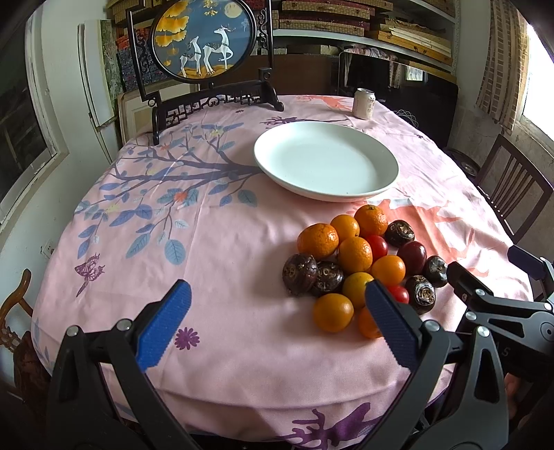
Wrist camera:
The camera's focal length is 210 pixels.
So how far is point <283, 46> from the drink can @ <364, 103>? Not visible? Then just say "None".
Approx. 101.9 cm
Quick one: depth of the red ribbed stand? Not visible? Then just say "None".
None
Locate a dark stand and estimate the distance from the camera (centimeters). Not visible? Then just say "None".
<204, 45>, 40.7 cm
Estimate depth: point <437, 210>.
Approx. 27.3 cm
Given point <308, 394> and point <222, 225>, return the one farther from the camera.
Point <222, 225>
Locate a dark red plum with one point. Not visible? Then just say "None".
<412, 257>
Distance from camera: which is greater, the empty white plate or point <185, 200>? Not visible? Then just say "None".
The empty white plate
